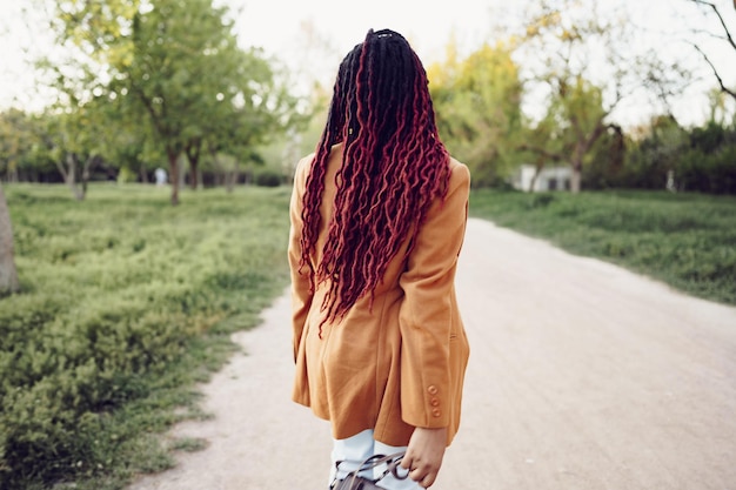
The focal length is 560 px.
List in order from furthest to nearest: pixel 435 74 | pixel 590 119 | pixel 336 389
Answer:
pixel 435 74 > pixel 590 119 > pixel 336 389

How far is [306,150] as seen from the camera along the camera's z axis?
149 ft

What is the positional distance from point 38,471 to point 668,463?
140 inches

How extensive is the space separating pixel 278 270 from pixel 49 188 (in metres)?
31.9

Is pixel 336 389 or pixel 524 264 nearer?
pixel 336 389

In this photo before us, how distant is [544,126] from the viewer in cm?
2397

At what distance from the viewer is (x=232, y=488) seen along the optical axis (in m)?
3.04

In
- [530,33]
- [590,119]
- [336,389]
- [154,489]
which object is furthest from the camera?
[590,119]

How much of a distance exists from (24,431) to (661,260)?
29.6 ft

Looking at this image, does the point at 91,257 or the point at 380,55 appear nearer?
the point at 380,55

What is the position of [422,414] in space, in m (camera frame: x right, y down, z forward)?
(0.15, 0.46, 1.53)

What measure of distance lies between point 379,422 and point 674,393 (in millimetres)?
3500

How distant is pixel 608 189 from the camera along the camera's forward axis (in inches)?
1283

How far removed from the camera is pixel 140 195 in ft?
94.5

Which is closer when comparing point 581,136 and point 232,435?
point 232,435

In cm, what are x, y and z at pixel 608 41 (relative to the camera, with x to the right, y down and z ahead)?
(801, -678, 1858)

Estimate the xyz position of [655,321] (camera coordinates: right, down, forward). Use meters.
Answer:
(3.15, 0.84, 6.12)

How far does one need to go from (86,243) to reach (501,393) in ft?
30.7

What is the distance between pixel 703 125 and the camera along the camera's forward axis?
96.2 feet

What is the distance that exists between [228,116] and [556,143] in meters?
14.7

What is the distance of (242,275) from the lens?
8.38m

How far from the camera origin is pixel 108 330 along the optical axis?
5.32 metres

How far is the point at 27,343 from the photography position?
5176mm
